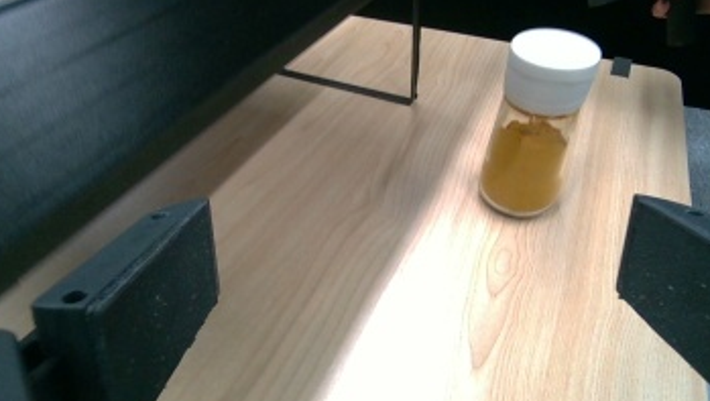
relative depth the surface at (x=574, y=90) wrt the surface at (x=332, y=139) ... -0.197m
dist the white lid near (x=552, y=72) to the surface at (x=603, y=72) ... 0.367m
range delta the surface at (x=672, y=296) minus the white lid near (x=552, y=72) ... -0.211m
